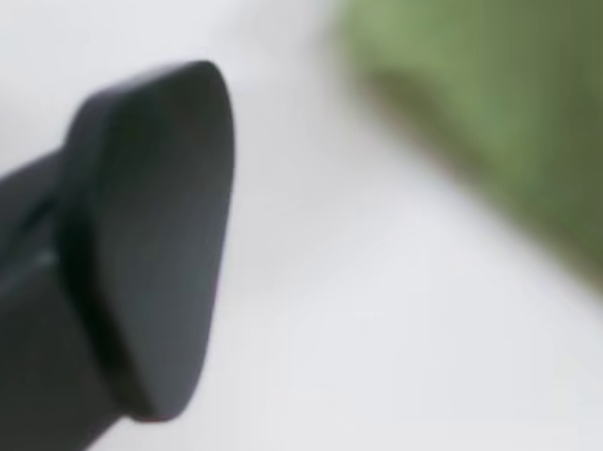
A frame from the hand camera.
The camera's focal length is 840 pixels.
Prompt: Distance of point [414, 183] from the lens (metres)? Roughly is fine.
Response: About 0.17 m from the camera.

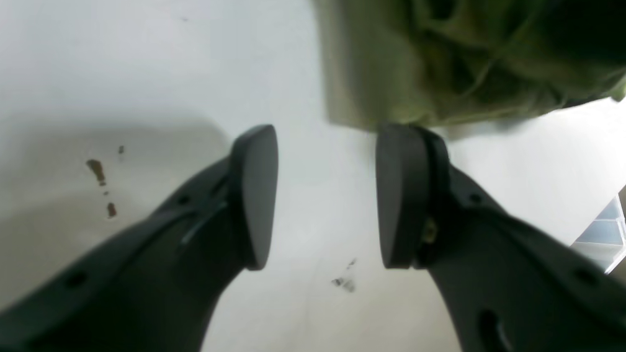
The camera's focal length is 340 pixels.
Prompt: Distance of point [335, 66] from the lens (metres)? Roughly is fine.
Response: About 0.18 m from the camera.

